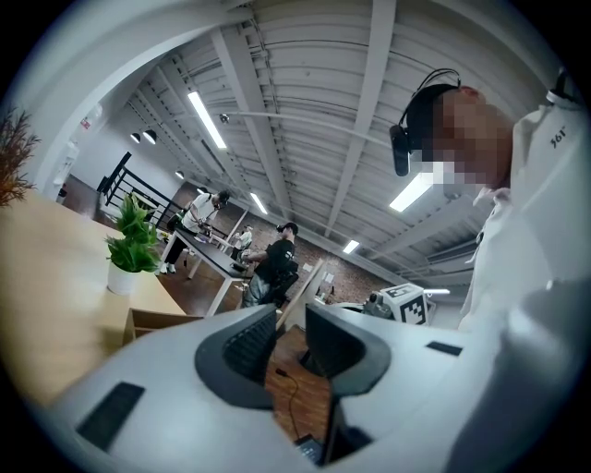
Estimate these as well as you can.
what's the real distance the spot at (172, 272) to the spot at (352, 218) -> ~13.0ft
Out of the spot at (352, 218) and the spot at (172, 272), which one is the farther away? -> The spot at (352, 218) is farther.
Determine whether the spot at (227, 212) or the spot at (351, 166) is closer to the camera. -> The spot at (351, 166) sits closer.
